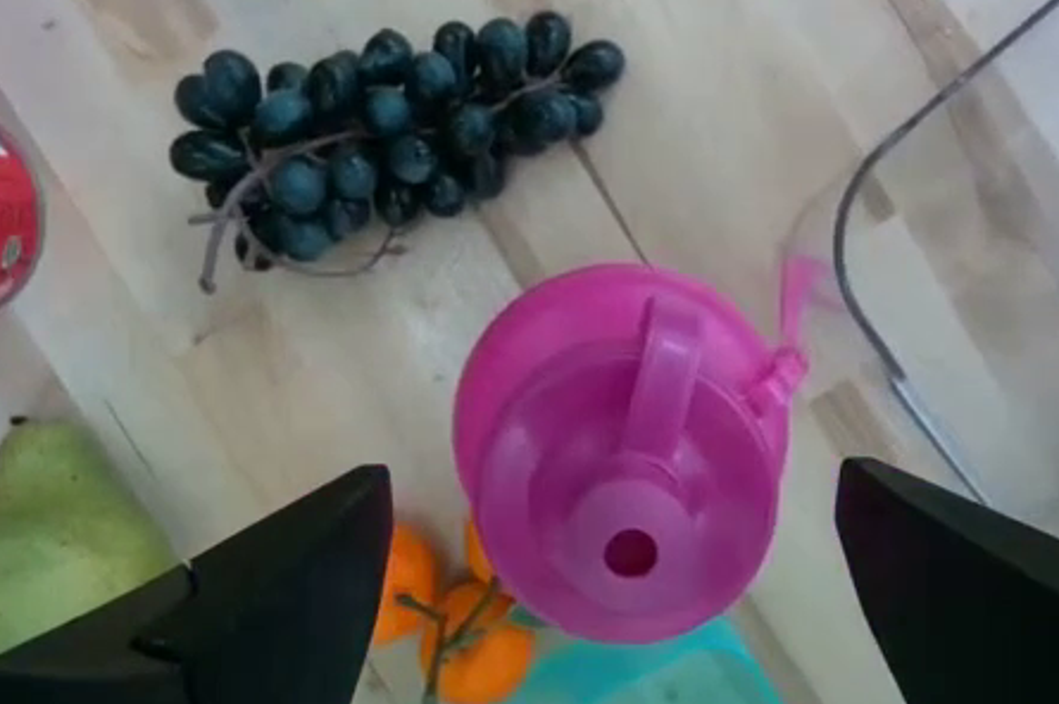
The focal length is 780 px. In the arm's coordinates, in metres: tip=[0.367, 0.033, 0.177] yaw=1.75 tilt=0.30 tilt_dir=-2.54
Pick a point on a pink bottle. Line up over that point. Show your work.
Pink bottle: at (624, 457)
Where the gripper would land: (636, 506)
Error right in the picture ≈ -0.002 m
Error up in the picture ≈ 0.007 m
Picture right, in the arm's axes = (cos(yaw), sin(yaw)) = (cos(1.75), sin(1.75)) = (-0.178, 0.984)
Picture up, in the arm's axes = (-sin(yaw), cos(yaw)) = (-0.984, -0.178)
Move = error right · picture right + error up · picture up = -0.002 · (-0.178, 0.984) + 0.007 · (-0.984, -0.178) = (-0.007, -0.003) m
Goal = tip + move = (0.367, 0.033) + (-0.007, -0.003) = (0.360, 0.030) m
Distance to move = √((-0.007)² + (-0.003)²) = 0.008 m
Lined up to begin with (within 0.02 m)? 0.008 < 0.02, so yes
